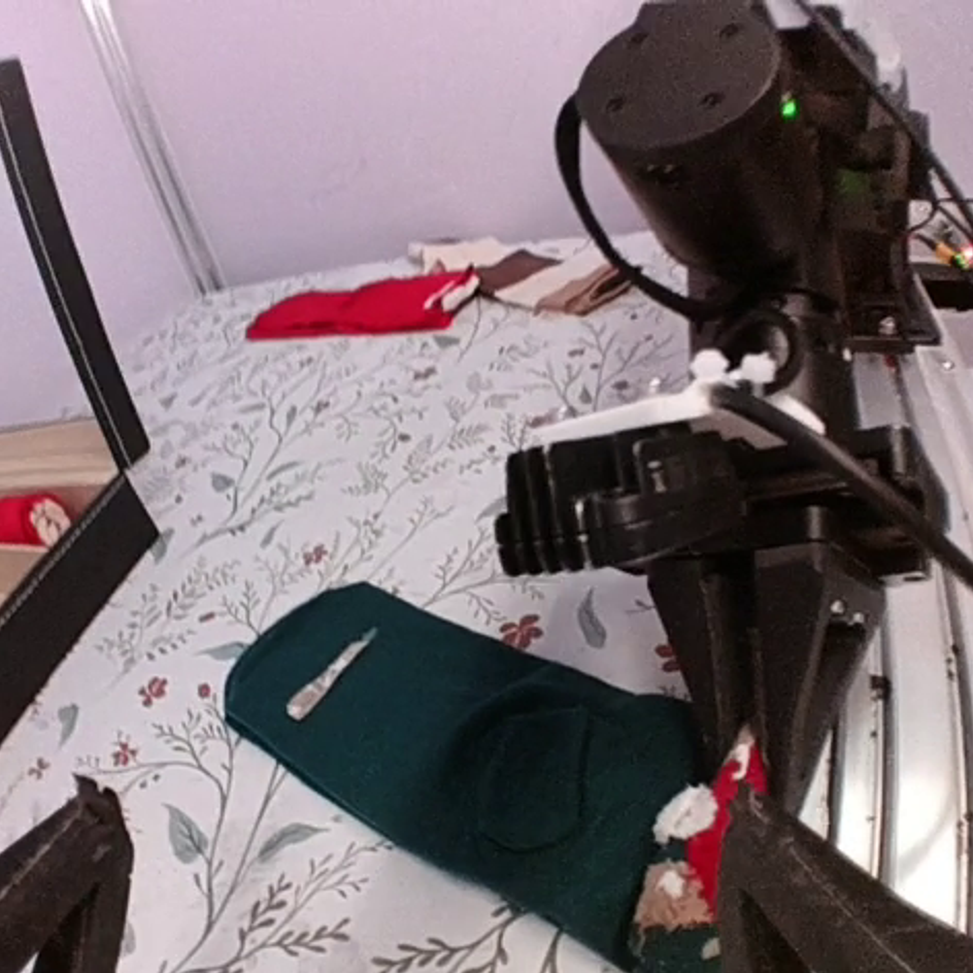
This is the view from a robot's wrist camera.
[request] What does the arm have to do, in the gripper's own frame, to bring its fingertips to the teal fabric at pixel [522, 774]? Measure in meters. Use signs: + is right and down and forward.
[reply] (0.032, 0.086, 0.088)
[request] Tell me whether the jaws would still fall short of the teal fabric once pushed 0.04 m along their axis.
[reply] yes
